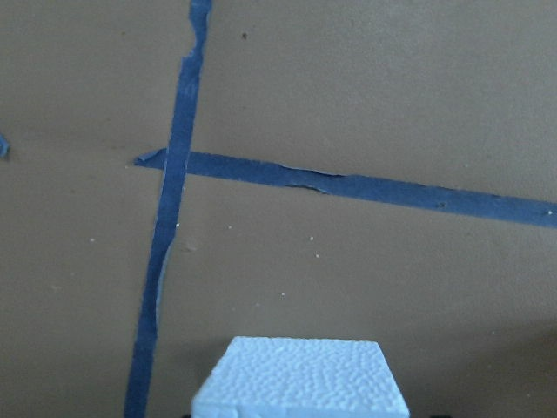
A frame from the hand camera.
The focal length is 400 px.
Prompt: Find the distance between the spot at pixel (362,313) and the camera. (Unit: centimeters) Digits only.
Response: 16.6

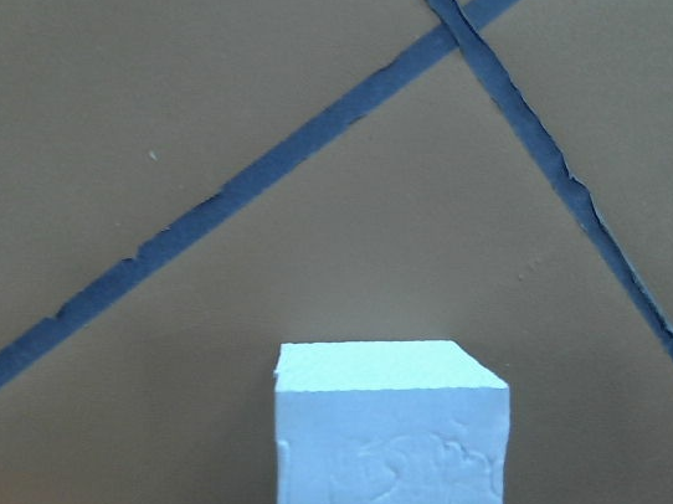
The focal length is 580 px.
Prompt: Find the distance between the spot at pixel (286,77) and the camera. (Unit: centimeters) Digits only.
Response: 19.3

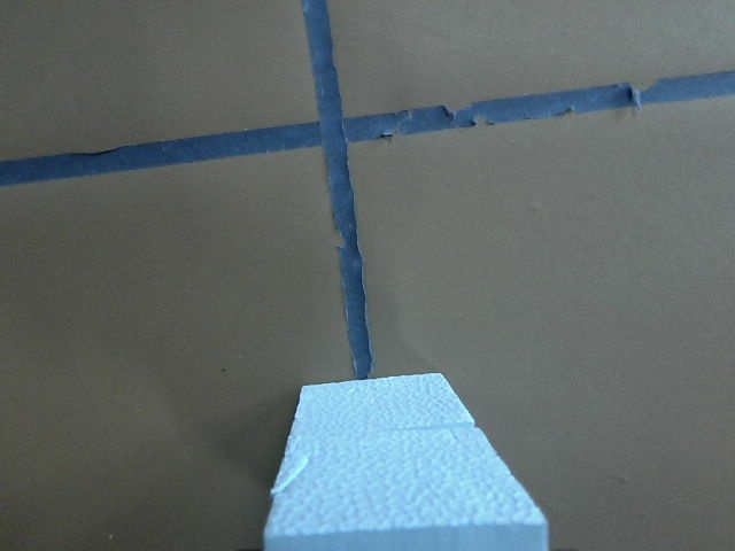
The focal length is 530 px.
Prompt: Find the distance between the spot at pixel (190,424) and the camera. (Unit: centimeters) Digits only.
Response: 22.6

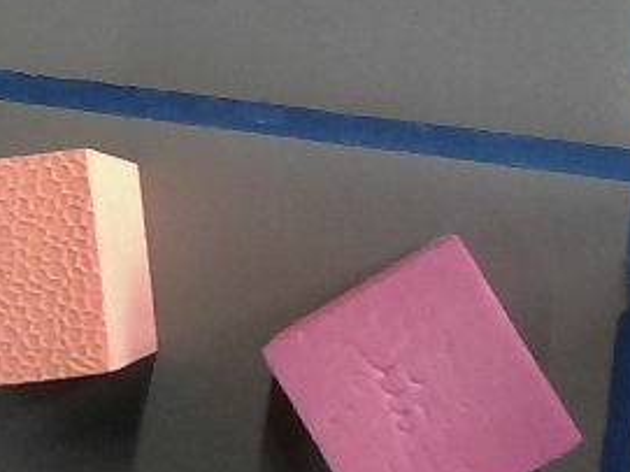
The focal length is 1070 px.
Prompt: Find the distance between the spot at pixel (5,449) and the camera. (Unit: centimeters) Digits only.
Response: 34.3

